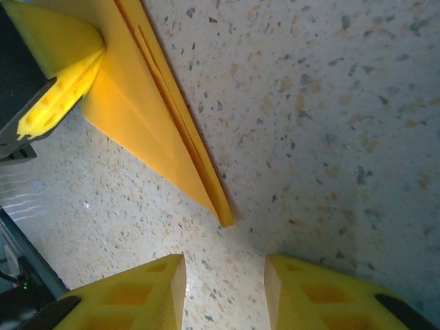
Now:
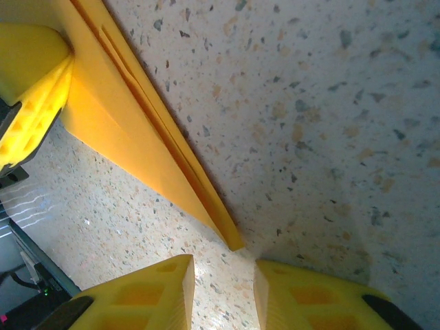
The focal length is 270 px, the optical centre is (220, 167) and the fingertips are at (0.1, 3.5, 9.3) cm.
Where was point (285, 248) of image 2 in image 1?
[279, 214]
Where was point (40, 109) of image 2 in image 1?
[67, 90]
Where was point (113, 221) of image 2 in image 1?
[114, 201]
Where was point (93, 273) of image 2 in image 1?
[81, 261]
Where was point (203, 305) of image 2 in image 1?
[191, 285]
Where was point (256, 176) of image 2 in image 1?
[259, 145]
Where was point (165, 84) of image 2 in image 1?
[188, 64]
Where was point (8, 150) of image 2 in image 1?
[32, 121]
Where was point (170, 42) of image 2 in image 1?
[199, 27]
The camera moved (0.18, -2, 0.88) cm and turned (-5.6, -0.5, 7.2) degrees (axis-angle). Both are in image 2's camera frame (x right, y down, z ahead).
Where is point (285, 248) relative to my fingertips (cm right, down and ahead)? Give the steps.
Same point in image 1: (279, 214)
Lens distortion: small
With the camera's turn undone = (279, 214) rotated by (5.6, 0.5, -7.2) degrees = (285, 180)
Disparity in y = 180 − 248 = -68 px
Pixels from centre = 180 − 167 = 13 px
Depth = (focal length × move down − pixels from centre × move ahead) ÷ disparity = (270 × (-2) − 13 × 0.88) ÷ (-68) = (-540 − 11.44) ÷ (-68) = -551.44 ÷ (-68) = 8.1 cm
Right of the camera = (x − centre x) × depth ÷ focal length = (285 − 220) × 8.1 ÷ 270 = 1.9 cm
Down from the camera = (y − centre y) × depth ÷ focal length = (248 − 167) × 8.1 ÷ 270 = 2.4 cm
From the fingertips = (right, down, depth) − fingertips = (1.9, 2.4, 8.1) − (0.1, 3.5, 9.3) = (1.8, -1.1, -1.2) cm
Is that point where the fingertips would close? maybe
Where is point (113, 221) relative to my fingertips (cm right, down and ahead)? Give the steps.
Same point in image 1: (114, 201)
Lens distortion: small
With the camera's turn undone = (114, 201) rotated by (5.6, 0.5, -7.2) degrees = (121, 187)
Disparity in y = 187 − 221 = -34 px
Pixels from centre = 187 − 167 = 20 px
Depth = (focal length × move down − pixels from centre × move ahead) ÷ disparity = (270 × (-2) − 20 × 0.88) ÷ (-34) = (-540 − 17.6) ÷ (-34) = -557.6 ÷ (-34) = 16.4 cm
Right of the camera = (x − centre x) × depth ÷ focal length = (113 − 220) × 16.4 ÷ 270 = -6.5 cm
Down from the camera = (y − centre y) × depth ÷ focal length = (221 − 167) × 16.4 ÷ 270 = 3.3 cm
From the fingertips = (right, down, depth) − fingertips = (-6.5, 3.3, 16.4) − (0.1, 3.5, 9.3) = (-6.6, -0.2, 7.1) cm
Is that point where the fingertips would close? no
